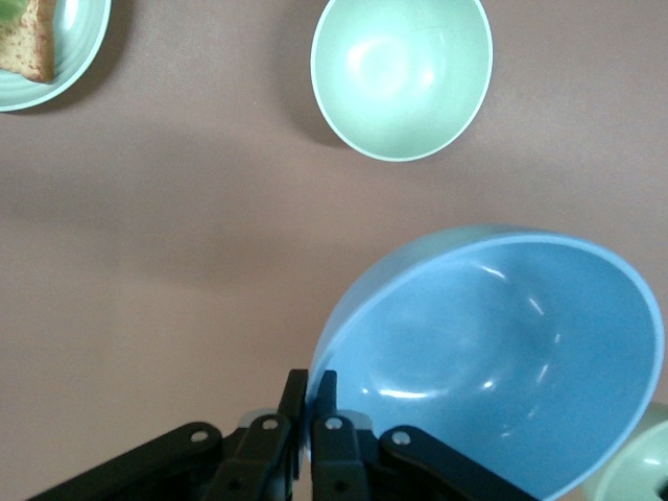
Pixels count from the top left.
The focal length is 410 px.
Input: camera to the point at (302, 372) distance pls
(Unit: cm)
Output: The depth is 15.8 cm.
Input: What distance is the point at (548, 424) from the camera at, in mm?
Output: Estimated at 181 mm.
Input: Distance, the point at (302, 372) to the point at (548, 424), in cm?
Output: Somewhere around 11.5 cm.
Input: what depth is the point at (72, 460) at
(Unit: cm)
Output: 44.7 cm.
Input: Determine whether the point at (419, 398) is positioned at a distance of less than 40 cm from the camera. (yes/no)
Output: yes
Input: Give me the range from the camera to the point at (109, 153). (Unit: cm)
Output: Close to 33.6 cm.
